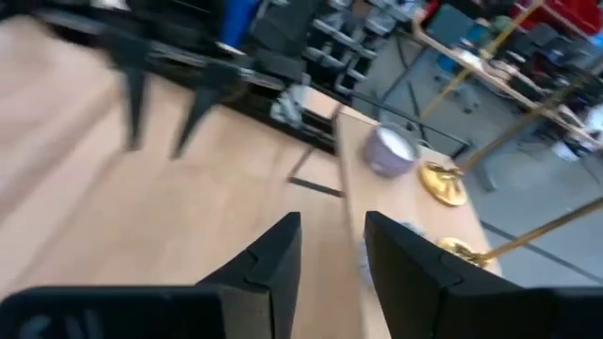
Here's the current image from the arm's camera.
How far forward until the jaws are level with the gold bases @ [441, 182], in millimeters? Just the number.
245
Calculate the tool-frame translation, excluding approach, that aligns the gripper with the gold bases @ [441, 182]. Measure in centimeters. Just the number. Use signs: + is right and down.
[15.8, 8.7]
